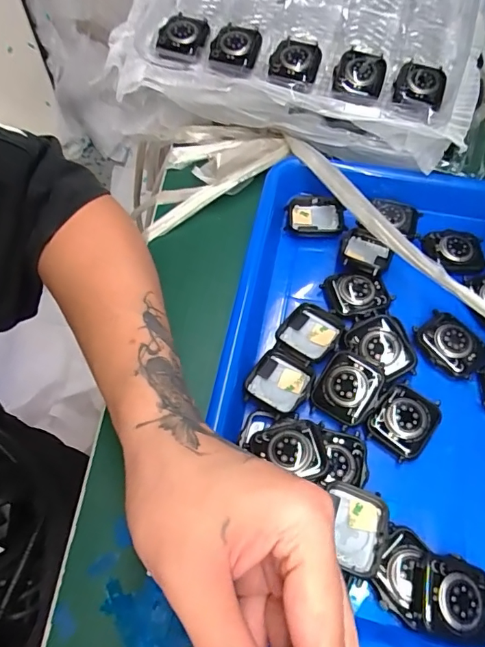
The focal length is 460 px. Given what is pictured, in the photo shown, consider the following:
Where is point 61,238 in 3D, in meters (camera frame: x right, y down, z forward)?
(-0.118, -0.056, 0.301)

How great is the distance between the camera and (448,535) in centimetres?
26.2

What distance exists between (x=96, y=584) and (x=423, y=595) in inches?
6.84

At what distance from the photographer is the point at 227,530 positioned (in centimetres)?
17.1

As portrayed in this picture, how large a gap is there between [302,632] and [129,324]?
0.164 metres

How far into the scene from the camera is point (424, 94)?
0.351m

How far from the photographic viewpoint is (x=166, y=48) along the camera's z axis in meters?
0.366

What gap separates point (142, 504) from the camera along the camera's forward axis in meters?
0.185

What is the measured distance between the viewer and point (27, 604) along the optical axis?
1.058 ft

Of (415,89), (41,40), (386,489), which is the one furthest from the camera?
(41,40)

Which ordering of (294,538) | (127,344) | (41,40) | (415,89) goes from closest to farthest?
(294,538) → (127,344) → (415,89) → (41,40)

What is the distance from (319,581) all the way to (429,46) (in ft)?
1.350

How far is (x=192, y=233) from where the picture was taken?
15.24 inches

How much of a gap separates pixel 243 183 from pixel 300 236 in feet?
0.227

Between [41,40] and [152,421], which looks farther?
[41,40]

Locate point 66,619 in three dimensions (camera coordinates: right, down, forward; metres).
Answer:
(-0.095, 0.159, 0.247)

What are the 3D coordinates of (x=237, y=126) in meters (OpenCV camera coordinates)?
(-0.005, -0.175, 0.410)

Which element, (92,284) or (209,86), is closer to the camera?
(92,284)

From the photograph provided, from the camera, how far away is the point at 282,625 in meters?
0.187

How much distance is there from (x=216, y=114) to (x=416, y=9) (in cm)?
19.7

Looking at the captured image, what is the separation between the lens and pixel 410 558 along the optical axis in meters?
0.246

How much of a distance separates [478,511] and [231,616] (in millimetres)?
178

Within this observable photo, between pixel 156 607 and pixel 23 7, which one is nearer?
pixel 156 607
